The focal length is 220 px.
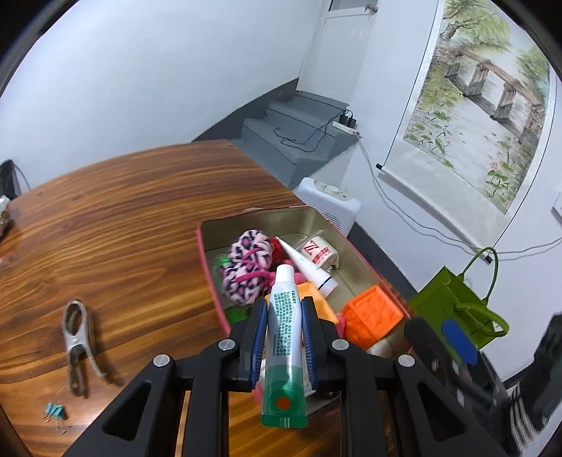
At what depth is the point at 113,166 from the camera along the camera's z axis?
42.5 cm

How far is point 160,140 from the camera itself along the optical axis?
1378mm

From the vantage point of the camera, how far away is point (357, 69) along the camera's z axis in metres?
1.043

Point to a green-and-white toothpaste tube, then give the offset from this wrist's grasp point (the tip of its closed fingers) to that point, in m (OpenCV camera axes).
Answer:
(285,338), offset (0.001, 0.010, -0.030)

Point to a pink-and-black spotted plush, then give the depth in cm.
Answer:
(246, 271), 20.3 cm

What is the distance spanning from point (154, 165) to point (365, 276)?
542 mm

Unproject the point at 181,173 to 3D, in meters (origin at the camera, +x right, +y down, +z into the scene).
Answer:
(-0.240, -0.172, 0.444)

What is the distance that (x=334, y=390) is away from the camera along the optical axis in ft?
0.214

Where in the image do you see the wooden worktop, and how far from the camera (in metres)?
[116,225], 0.288 metres

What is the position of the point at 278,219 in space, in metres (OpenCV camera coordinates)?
(-0.009, -0.041, 0.314)

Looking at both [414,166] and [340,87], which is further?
[340,87]

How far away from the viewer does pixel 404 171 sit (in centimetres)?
96.3

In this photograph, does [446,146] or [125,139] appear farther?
[125,139]

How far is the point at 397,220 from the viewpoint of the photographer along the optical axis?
1103 mm

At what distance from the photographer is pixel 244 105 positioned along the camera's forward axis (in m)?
1.537

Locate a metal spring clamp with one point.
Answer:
(78, 343)

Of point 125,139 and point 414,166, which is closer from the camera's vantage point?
point 414,166

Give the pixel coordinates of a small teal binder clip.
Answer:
[55, 411]

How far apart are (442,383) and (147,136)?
6.330ft

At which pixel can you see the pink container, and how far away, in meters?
[208,278], 0.198 meters

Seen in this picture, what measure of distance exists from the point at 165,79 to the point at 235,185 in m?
1.470

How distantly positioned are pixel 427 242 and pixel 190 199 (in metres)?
1.100

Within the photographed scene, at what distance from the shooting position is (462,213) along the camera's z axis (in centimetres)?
75.0
